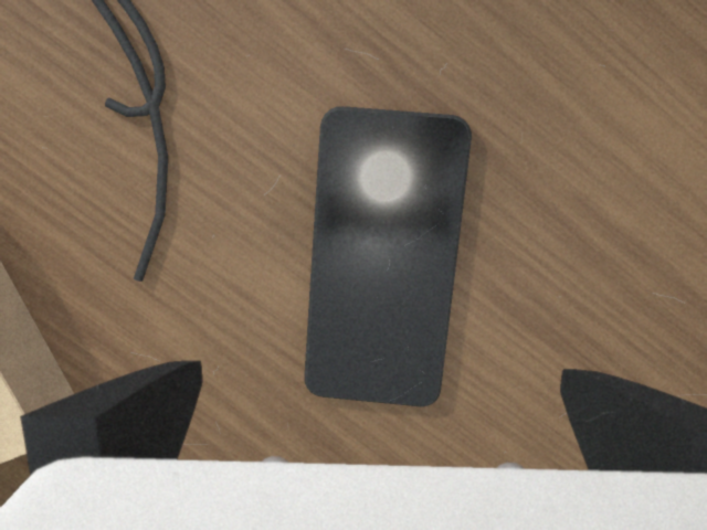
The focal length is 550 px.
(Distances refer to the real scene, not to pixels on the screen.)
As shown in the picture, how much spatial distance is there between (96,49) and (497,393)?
0.942 feet

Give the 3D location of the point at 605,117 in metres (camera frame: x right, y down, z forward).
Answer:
(0.128, -0.075, 0.279)

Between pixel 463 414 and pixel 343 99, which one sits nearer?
pixel 343 99

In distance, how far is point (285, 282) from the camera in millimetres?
308

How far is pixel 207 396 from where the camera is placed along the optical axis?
1.067ft

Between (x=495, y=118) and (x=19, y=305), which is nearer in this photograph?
(x=495, y=118)

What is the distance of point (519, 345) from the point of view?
1.008 ft

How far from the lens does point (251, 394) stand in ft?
1.060

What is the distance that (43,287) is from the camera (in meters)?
0.317

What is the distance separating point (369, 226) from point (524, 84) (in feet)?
0.349

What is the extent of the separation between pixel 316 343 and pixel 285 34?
0.164 meters

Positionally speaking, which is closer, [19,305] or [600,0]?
[600,0]

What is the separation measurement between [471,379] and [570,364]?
56 millimetres

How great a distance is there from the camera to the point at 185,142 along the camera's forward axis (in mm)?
294

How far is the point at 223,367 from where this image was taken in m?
0.321

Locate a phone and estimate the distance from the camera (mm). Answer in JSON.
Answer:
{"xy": [384, 253], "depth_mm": 292}

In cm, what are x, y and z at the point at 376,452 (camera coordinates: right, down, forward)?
(1.3, 11.1, 32.6)

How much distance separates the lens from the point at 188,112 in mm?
291
